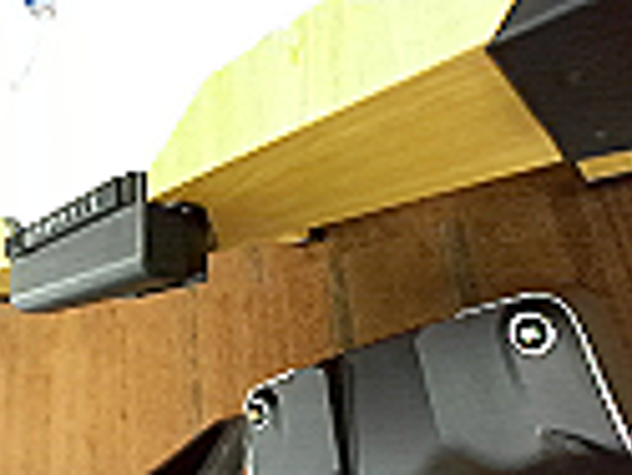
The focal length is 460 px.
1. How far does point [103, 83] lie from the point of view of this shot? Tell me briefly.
Depth: 16 in.
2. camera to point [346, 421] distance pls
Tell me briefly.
31 in or so.
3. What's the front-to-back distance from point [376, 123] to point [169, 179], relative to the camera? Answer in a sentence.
I'd say 3 in.
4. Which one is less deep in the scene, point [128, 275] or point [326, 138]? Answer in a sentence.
Point [326, 138] is in front.
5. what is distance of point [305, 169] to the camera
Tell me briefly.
Somewhere near 10 in.
